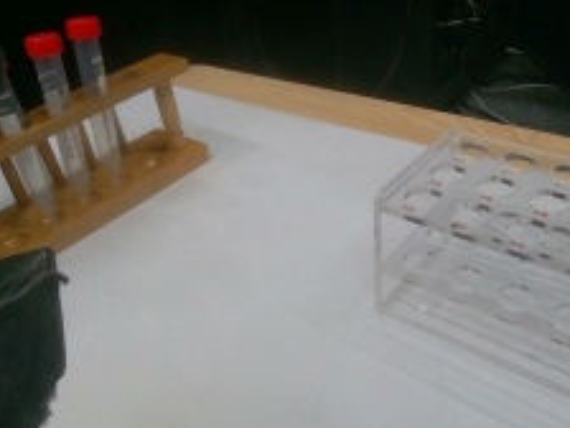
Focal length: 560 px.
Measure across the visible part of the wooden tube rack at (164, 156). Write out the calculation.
Actual size ≈ 8.1 cm
Opposite edges: (10, 138), (59, 250)
Apparent size = √((59 − 10)² + (250 − 138)²) = 122 px
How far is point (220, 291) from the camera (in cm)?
32.8
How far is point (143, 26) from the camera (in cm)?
146.5
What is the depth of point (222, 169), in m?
0.446
